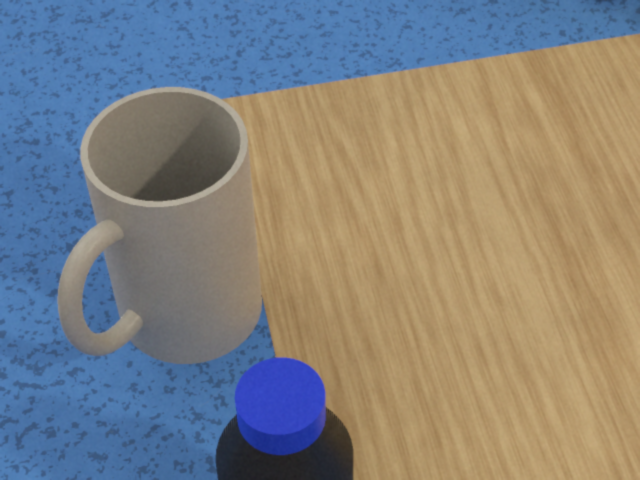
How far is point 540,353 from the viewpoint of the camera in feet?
1.825

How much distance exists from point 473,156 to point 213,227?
7.83 inches

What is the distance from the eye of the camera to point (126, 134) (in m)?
0.522

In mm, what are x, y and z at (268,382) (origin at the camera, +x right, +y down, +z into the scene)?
(-17, 47, 395)

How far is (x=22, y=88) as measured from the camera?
2.226ft

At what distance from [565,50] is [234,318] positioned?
0.276 m

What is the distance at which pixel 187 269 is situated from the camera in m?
0.502

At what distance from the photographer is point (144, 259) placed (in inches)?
19.60

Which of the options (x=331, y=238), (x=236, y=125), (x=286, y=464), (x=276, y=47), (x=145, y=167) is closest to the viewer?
(x=286, y=464)

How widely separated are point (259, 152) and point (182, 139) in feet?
0.366

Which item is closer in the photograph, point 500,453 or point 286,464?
point 286,464

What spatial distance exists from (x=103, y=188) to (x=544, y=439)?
0.222m

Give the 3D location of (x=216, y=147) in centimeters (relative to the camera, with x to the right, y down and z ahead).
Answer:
(-4.6, -4.1, 53.1)

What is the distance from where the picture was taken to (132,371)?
0.554 meters

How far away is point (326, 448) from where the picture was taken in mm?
404

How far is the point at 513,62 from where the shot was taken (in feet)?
2.249

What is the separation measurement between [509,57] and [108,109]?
27.5 cm

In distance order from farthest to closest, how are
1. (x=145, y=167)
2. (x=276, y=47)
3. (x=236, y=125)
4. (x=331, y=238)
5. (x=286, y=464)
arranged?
(x=276, y=47), (x=331, y=238), (x=145, y=167), (x=236, y=125), (x=286, y=464)

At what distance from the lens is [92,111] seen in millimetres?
666

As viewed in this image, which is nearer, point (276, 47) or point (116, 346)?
point (116, 346)

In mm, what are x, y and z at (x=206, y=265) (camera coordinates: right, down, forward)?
(-48, 11, 505)

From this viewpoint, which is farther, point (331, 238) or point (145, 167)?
point (331, 238)

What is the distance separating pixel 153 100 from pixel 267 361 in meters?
0.163
